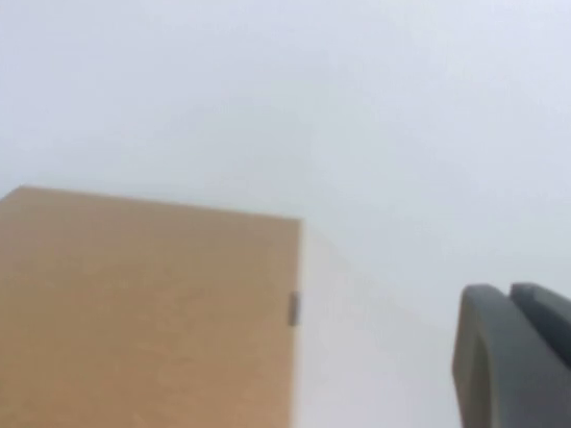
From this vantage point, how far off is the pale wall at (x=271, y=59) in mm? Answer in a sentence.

Along the camera's viewing axis, the pale wall at (x=271, y=59) is 549 mm out.

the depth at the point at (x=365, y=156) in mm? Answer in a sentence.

The range from the camera to the point at (x=365, y=156) is 574 mm.

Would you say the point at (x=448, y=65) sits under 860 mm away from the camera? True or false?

true

